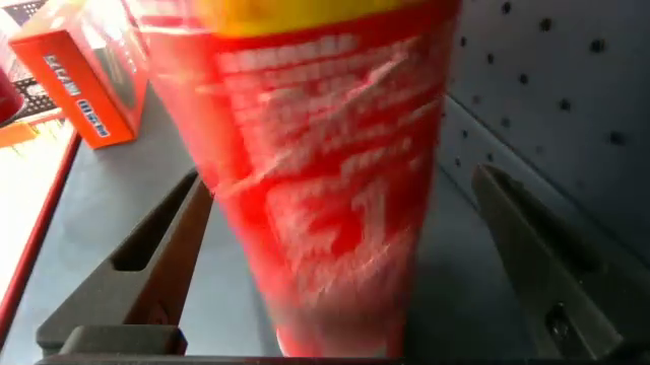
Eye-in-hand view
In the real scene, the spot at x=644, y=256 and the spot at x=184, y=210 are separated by 0.167 meters, point to point.
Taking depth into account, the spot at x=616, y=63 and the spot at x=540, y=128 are 0.043 meters apart.
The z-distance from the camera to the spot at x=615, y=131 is 0.125 meters.
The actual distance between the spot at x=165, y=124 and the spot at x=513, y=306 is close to 0.331 meters.
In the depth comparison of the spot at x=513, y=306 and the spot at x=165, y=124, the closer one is the spot at x=513, y=306.
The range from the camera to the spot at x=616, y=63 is 0.119 meters.
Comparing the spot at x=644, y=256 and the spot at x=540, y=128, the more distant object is the spot at x=540, y=128.
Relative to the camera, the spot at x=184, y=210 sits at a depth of 0.094 meters.
